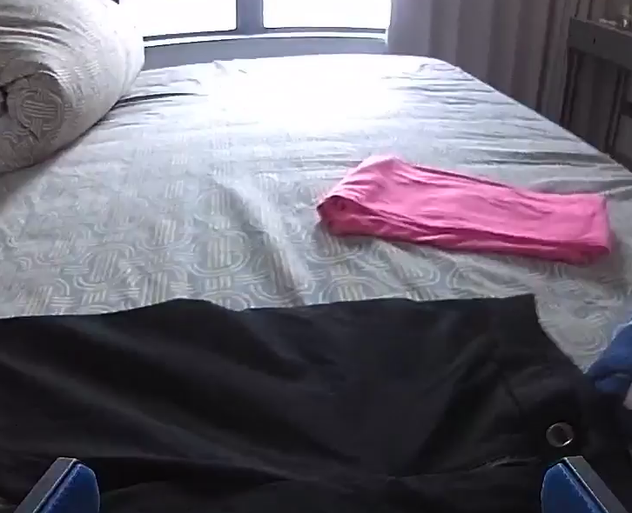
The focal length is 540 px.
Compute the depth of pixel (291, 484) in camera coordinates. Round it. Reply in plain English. Relative to the camera, pixel (291, 484) sits at a depth of 31 centimetres.
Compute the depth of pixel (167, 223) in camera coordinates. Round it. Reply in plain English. Relative to the camera, pixel (167, 223) sits at a depth of 64 centimetres.
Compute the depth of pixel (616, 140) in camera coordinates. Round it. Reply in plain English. Relative to the camera, pixel (616, 140) sits at a depth of 260 centimetres.
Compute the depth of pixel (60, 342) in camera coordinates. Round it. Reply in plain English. Relative to the camera, pixel (60, 342) sits at a depth of 44 centimetres.
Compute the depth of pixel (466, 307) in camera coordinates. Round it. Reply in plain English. Relative to the camera, pixel (466, 307) sits at a depth of 45 centimetres.
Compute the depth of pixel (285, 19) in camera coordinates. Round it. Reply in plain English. Relative to the camera, pixel (285, 19) sits at a depth of 240 centimetres.
